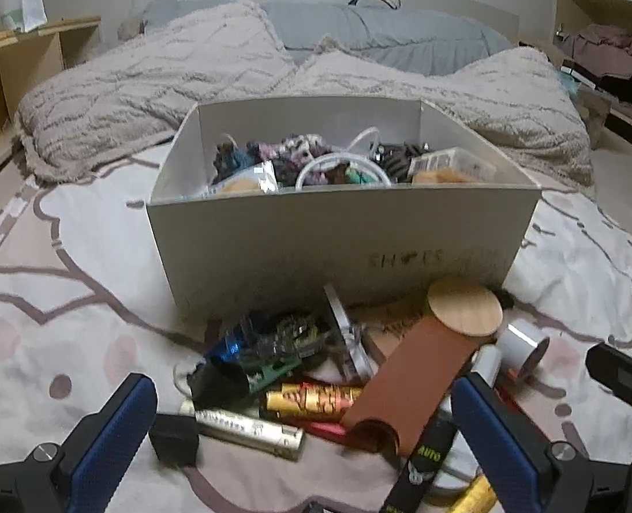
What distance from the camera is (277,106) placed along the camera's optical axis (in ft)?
1.386

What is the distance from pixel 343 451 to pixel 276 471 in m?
0.042

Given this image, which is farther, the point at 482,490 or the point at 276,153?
the point at 276,153

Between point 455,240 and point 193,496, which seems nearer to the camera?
point 193,496

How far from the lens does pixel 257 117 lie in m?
0.427

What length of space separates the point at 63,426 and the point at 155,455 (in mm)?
73

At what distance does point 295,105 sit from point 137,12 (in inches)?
41.74

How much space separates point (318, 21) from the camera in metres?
0.850

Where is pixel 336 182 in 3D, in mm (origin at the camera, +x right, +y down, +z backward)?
(18, -65, -305)

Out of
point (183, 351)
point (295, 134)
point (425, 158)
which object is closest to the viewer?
point (183, 351)

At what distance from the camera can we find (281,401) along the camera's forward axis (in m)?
0.201

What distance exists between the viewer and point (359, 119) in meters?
0.450

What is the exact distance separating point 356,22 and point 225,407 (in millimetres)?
1030

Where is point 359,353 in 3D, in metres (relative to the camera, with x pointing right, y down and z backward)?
(0.028, 0.061, -0.217)

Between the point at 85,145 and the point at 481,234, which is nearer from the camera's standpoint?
the point at 481,234

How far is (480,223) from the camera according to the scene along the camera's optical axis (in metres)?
0.258

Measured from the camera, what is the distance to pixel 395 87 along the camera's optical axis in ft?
2.102

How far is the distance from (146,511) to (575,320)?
379 mm

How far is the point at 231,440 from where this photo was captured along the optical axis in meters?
0.191

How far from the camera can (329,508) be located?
152mm

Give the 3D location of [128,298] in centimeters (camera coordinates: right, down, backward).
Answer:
(-16.5, 3.6, -27.9)

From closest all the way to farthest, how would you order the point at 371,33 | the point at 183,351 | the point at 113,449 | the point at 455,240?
1. the point at 113,449
2. the point at 183,351
3. the point at 455,240
4. the point at 371,33

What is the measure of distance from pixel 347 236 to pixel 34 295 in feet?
0.950
